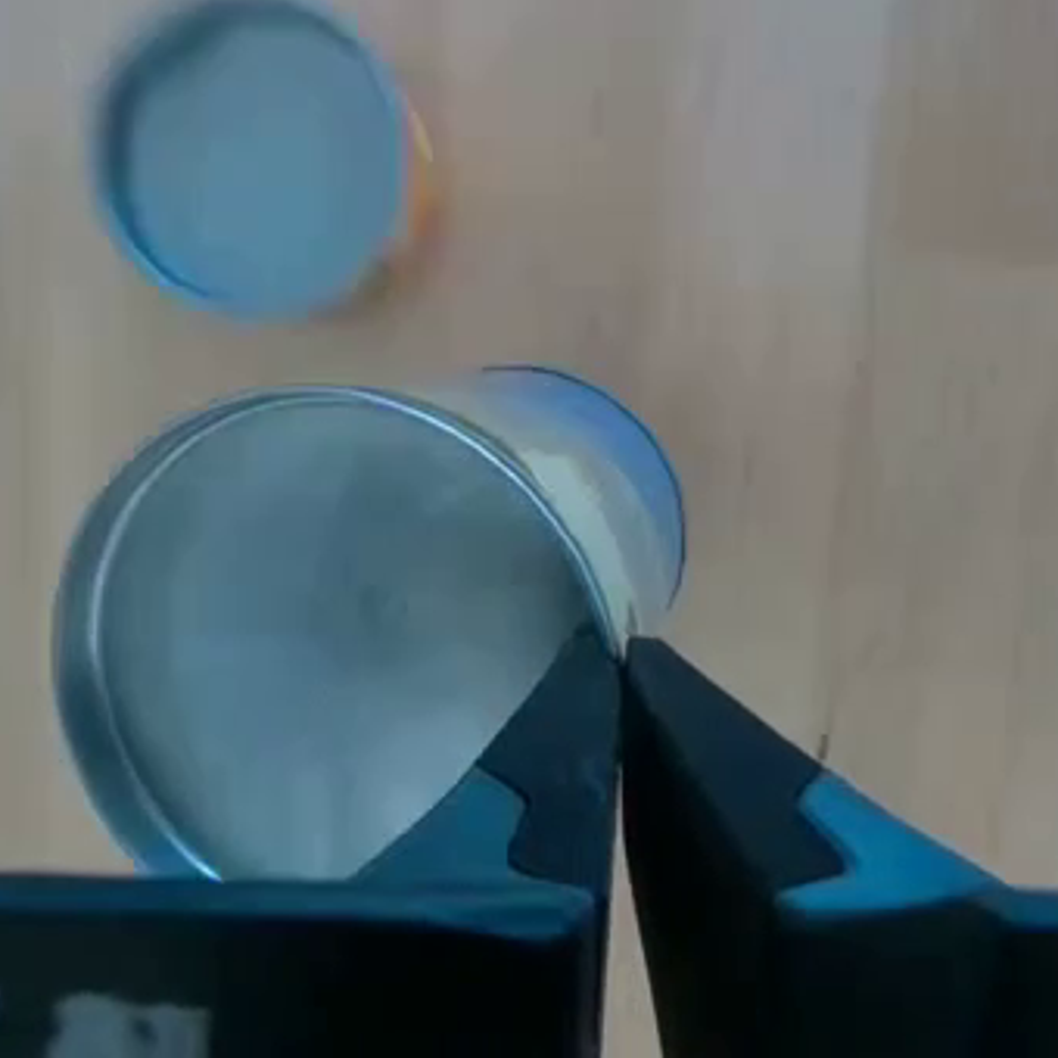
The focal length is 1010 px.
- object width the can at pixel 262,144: 6.4 centimetres
